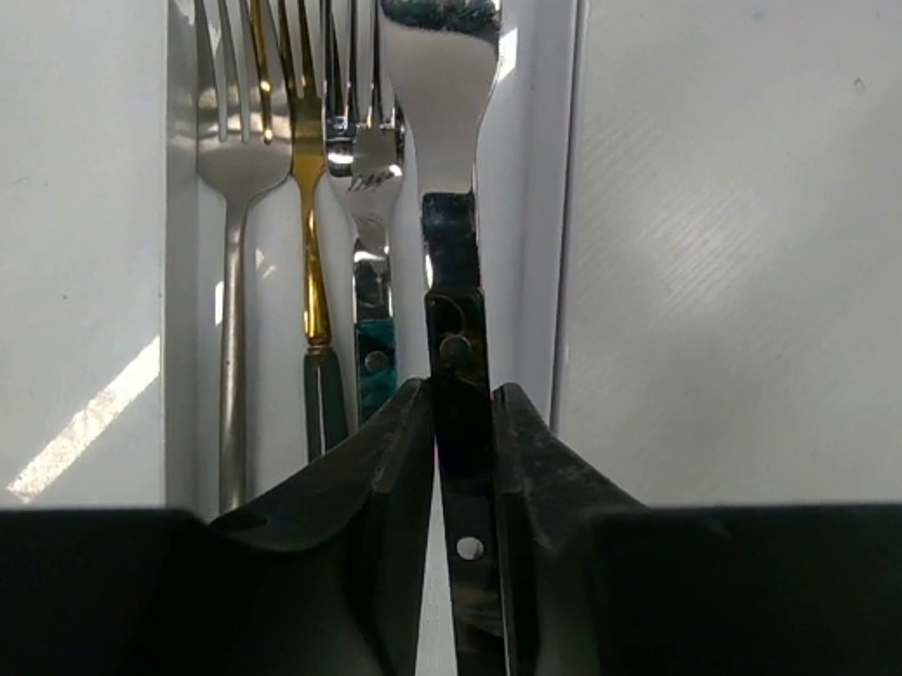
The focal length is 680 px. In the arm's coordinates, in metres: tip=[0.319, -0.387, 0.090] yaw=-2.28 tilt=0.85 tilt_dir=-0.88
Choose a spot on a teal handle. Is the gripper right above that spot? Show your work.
Teal handle: at (376, 348)
Going straight down, the gripper lands at: (464, 393)
Gap right in the image: about -0.018 m
Gap up in the image: about 0.004 m
Image right, in the arm's axes = (cos(yaw), sin(yaw)) = (cos(-2.28), sin(-2.28)) = (-0.651, -0.759)
Image up, in the arm's axes = (-sin(yaw), cos(yaw)) = (0.759, -0.651)
Move = gap right * image right + gap up * image up = -0.018 * (-0.651, -0.759) + 0.004 * (0.759, -0.651) = (0.015, 0.011) m
Target = tip + move = (0.319, -0.387) + (0.015, 0.011) = (0.334, -0.376) m
Distance to move = sqrt(0.015^2 + 0.011^2) = 0.019 m
Lined up (within 0.02 m)? 0.019 < 0.02, so yes
